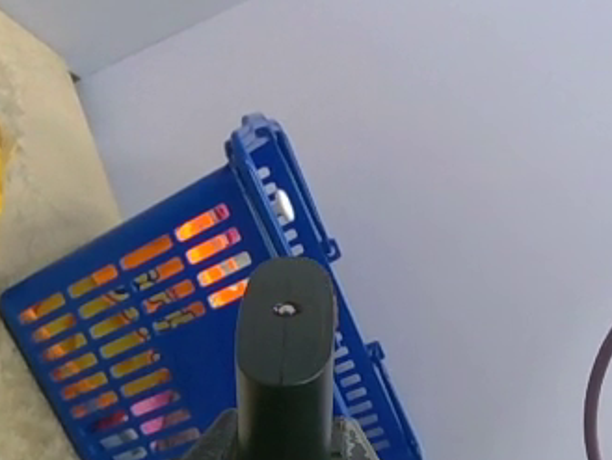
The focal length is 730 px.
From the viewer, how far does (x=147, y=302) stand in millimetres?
482

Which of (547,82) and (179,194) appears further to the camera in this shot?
(547,82)

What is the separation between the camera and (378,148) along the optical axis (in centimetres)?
83.0

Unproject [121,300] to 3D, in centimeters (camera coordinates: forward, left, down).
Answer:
(48.4, 12.2, 4.7)

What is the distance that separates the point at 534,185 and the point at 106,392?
1.671ft

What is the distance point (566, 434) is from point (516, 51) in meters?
0.421

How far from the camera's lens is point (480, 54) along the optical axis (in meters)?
0.827

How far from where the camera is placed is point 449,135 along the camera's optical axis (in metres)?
0.818

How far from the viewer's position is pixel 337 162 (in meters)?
0.836

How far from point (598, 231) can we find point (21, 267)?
56.9 cm

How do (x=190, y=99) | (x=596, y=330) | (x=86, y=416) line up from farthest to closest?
(x=190, y=99) → (x=596, y=330) → (x=86, y=416)

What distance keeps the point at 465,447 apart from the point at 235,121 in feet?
1.481

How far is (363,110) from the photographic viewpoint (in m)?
0.842

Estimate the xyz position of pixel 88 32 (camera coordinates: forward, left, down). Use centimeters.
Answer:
(83.1, 23.9, -21.4)

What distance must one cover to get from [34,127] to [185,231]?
0.990 feet

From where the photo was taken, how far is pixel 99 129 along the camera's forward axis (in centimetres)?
87.0

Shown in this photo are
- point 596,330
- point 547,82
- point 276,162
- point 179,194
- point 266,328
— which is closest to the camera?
point 266,328

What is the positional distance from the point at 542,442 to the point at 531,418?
28 mm

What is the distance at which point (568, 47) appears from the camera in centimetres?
80.9

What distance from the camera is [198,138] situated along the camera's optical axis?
87.2 cm

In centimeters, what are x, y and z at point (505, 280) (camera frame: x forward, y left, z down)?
(77.7, -21.5, 5.5)

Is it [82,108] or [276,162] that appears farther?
[82,108]
